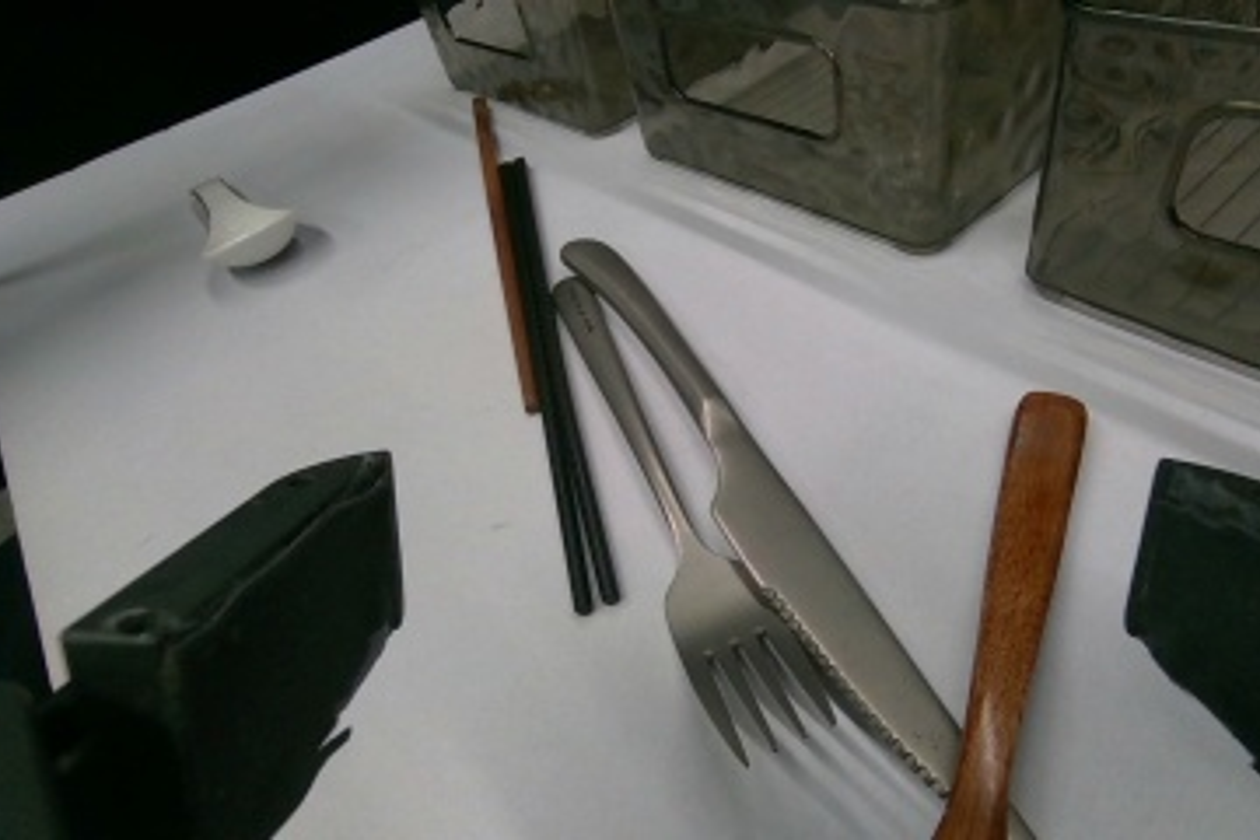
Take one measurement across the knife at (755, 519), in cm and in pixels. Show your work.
Real size ~ 1.8 cm
Opposite edges: (730, 538), (790, 495)
Size in the image = sqrt((790 - 730)**2 + (538 - 495)**2) = 74 px
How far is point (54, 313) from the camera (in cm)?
34.8
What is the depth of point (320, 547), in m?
0.072
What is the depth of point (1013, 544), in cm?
16.1
